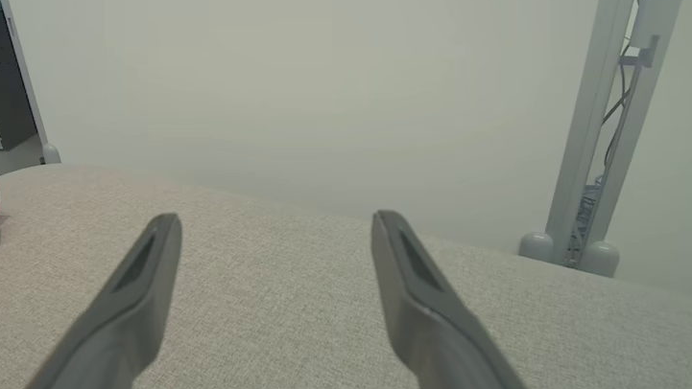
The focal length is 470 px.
[request] What is the depth value of the spot at pixel (385, 54), in m? Round it.
[reply] 0.65 m.
[request] Camera distance of the spot at pixel (236, 381), in m? Round it.
[reply] 0.27 m.
[request] I'm wondering how far the spot at pixel (672, 173) is from the spot at pixel (580, 2). (in m) Round it.
[reply] 0.23 m.
[request] please estimate depth for the spot at pixel (639, 267)
(in m) Round it.
[reply] 0.67 m.
[request] Taking depth into account, what's the distance between the spot at pixel (206, 229) and the spot at pixel (604, 212), in m? Round it.
[reply] 0.51 m.
